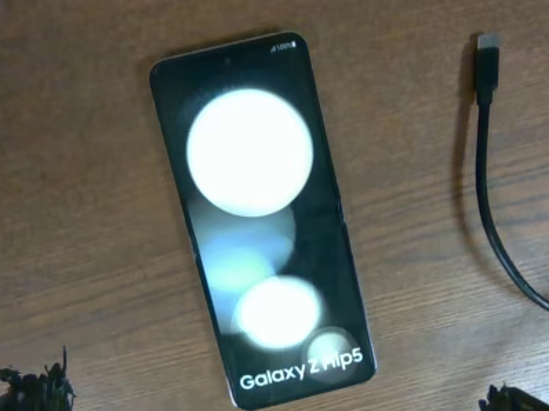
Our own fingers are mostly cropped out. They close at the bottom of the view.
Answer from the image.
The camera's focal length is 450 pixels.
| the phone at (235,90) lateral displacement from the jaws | left by 2.2 centimetres |
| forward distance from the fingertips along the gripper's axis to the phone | 13.6 centimetres |
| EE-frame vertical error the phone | up by 4.8 centimetres |
